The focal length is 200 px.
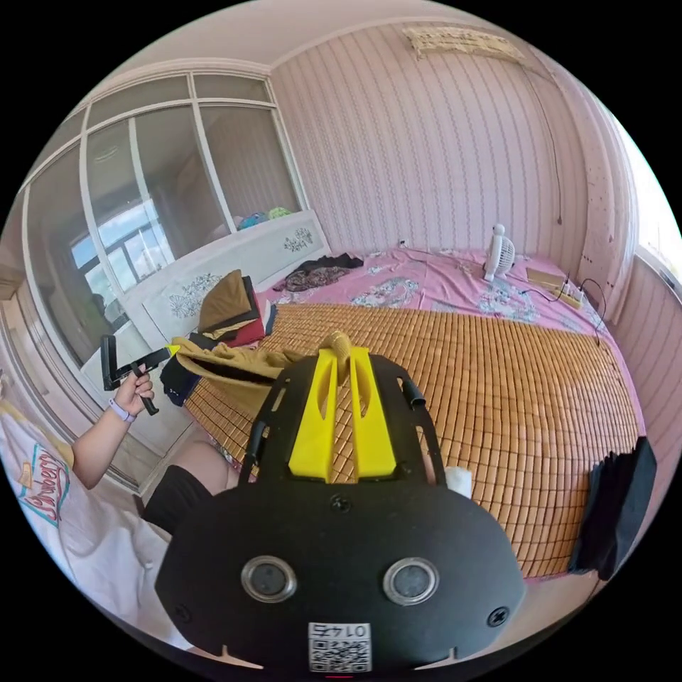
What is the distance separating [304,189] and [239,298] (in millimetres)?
1738

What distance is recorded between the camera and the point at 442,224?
4.815ft

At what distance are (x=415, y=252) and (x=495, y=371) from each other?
138.1cm

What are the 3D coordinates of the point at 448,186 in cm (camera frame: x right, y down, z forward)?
(93.5, -136.7, 121.5)

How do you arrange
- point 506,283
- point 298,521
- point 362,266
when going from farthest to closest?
point 362,266 > point 506,283 > point 298,521

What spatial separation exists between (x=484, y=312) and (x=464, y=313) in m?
0.10

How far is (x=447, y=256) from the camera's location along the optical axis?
1353 millimetres

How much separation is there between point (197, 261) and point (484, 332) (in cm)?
167.0

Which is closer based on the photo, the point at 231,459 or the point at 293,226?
the point at 231,459

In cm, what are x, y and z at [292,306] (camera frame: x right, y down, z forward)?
(-30.3, -25.2, 122.8)

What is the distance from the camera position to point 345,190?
1622mm

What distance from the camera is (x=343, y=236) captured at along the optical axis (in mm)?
1984

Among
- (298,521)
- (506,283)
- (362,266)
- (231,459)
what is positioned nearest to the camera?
(298,521)

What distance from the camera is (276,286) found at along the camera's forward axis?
155.2 cm

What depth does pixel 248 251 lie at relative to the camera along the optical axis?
1360 millimetres

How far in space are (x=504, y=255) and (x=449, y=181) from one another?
3.077 feet

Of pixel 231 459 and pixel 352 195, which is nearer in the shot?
pixel 231 459

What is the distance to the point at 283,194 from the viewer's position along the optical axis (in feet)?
5.83

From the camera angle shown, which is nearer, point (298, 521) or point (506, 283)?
point (298, 521)

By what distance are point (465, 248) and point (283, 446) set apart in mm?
2074

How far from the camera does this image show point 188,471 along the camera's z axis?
43.2cm

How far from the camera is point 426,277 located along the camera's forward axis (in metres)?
1.14

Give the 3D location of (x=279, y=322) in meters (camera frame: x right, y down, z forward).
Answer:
(-0.344, -0.132, 1.093)
